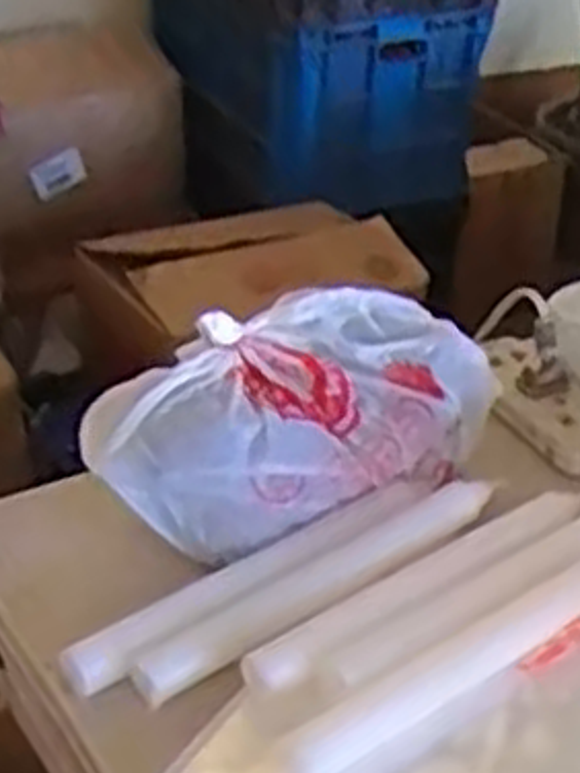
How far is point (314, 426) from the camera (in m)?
0.60
